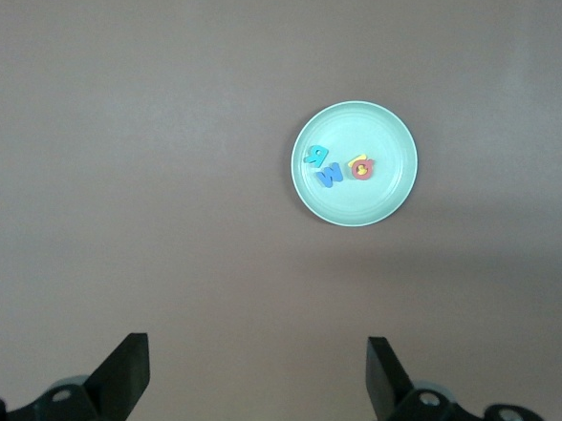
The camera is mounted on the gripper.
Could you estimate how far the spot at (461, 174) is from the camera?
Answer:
610 mm.
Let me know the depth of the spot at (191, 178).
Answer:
637 mm.
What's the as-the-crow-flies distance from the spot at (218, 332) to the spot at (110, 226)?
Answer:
271 mm.
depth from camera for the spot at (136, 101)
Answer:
625 mm.
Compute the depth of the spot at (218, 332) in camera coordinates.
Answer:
671 mm.
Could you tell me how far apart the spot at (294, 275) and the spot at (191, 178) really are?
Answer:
246 mm.
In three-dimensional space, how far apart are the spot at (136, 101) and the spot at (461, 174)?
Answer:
556 mm.
